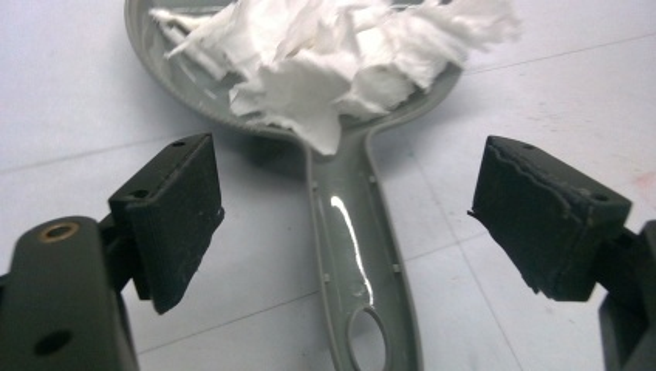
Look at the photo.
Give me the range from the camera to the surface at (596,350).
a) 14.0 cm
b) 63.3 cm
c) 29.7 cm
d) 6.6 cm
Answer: a)
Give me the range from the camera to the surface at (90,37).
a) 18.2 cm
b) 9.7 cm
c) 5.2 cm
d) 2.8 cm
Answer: a)
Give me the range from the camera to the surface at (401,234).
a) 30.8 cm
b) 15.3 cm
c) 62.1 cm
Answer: b)
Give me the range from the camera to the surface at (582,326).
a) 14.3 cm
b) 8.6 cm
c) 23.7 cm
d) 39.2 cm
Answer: a)
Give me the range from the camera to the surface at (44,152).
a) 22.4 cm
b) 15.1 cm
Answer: b)
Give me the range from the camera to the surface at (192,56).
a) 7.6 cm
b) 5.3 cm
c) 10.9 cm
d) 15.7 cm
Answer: c)
